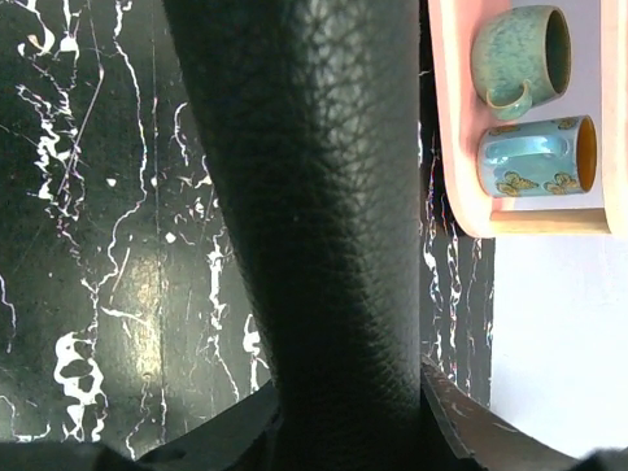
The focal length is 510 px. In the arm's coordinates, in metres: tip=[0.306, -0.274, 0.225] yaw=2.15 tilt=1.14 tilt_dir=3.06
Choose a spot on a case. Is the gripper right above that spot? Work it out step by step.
Case: pixel (330, 217)
Going straight down, the gripper lands at: (56, 313)
Error right in the picture ≈ -0.067 m (measured parallel to the ground, though from here the point appears right of the landing spot)
Error up in the picture ≈ 0.035 m
Picture right, in the arm's axes = (cos(yaw), sin(yaw)) = (cos(2.15), sin(2.15)) = (-0.547, 0.837)
Picture up, in the arm's axes = (-sin(yaw), cos(yaw)) = (-0.837, -0.547)
Move = error right · picture right + error up · picture up = -0.067 · (-0.547, 0.837) + 0.035 · (-0.837, -0.547) = (0.007, -0.075) m
Goal = tip + move = (0.306, -0.274) + (0.007, -0.075) = (0.313, -0.349) m
Distance to move = √(0.007² + (-0.075)²) = 0.075 m
Lined up (within 0.02 m)? 0.075 ≥ 0.02, so no
